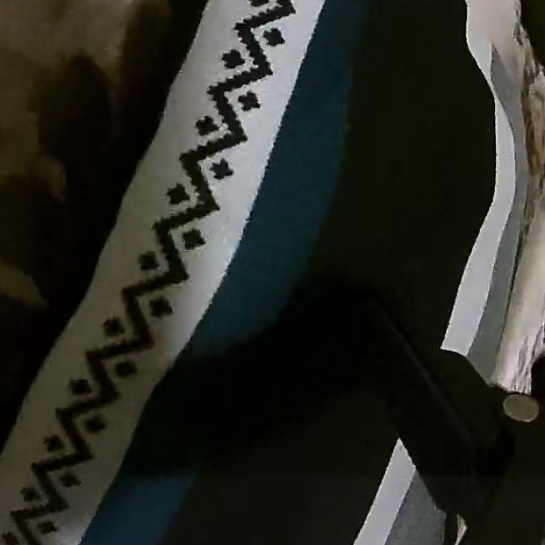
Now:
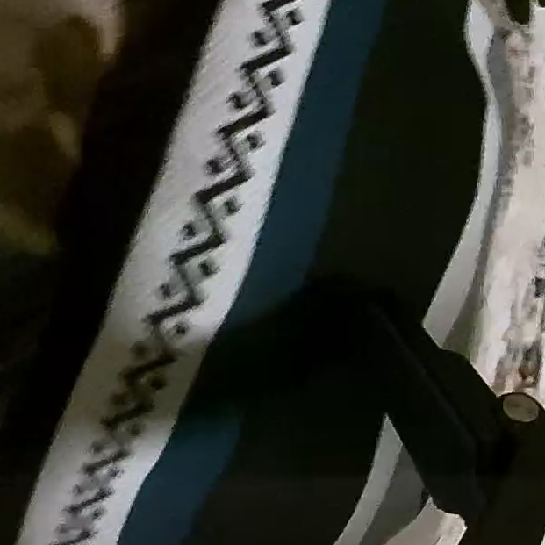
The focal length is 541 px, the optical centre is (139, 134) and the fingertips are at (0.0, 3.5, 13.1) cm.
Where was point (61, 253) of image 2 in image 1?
[44, 300]
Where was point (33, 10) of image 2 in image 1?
[34, 48]
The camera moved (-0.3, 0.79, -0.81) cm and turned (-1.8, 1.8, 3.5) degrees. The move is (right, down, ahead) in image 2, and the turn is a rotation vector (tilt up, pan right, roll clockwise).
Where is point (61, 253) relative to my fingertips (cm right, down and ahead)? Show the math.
In image 1: (44, 300)
Lens distortion: too large to triangulate
Depth ≈ 13.4 cm
Right of the camera = (x − centre x) × depth ÷ focal length = (61 − 139) × 13.4 ÷ 541 = -1.9 cm
Down from the camera = (y − centre y) × depth ÷ focal length = (253 − 134) × 13.4 ÷ 541 = 2.9 cm
Offset = (right, down, depth) − fingertips = (-1.9, 2.9, 13.4) − (0.0, 3.5, 13.1) = (-1.9, -0.6, 0.3) cm
Between the fingers? yes
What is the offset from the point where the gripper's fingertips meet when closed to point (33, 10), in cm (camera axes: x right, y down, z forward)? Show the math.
In image 1: (34, 48)
Lens distortion: too large to triangulate
Depth ≈ 12.8 cm
Right of the camera = (x − centre x) × depth ÷ focal length = (33 − 139) × 12.8 ÷ 541 = -2.5 cm
Down from the camera = (y − centre y) × depth ÷ focal length = (10 − 134) × 12.8 ÷ 541 = -2.9 cm
Offset = (right, down, depth) − fingertips = (-2.5, -2.9, 12.8) − (0.0, 3.5, 13.1) = (-2.5, -6.4, -0.3) cm
Between the fingers? no
